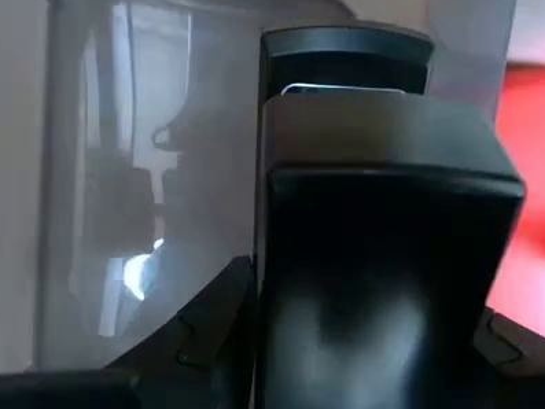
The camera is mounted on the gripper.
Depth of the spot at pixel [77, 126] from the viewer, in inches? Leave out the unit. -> 6.6
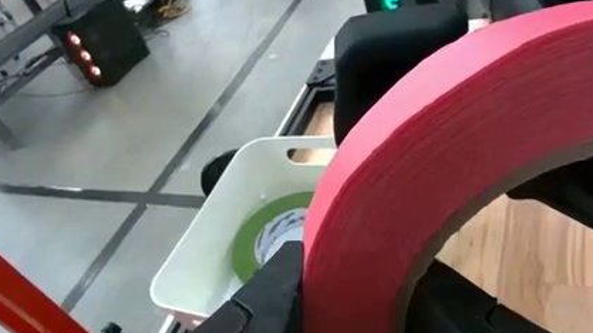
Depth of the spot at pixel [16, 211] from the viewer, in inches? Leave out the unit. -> 97.9
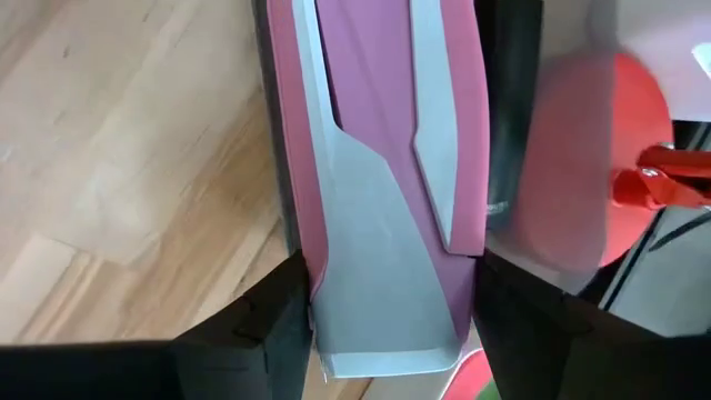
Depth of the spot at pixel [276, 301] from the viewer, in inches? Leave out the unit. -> 2.8
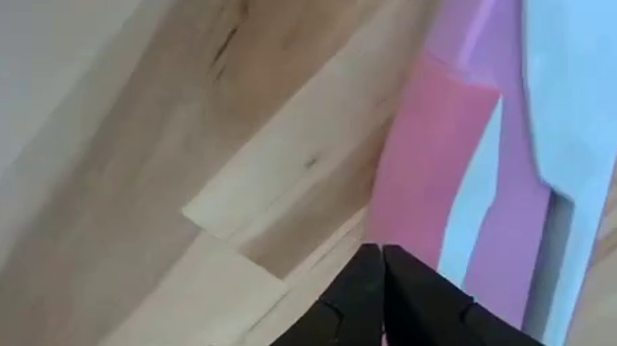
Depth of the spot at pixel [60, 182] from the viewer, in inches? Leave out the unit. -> 5.1
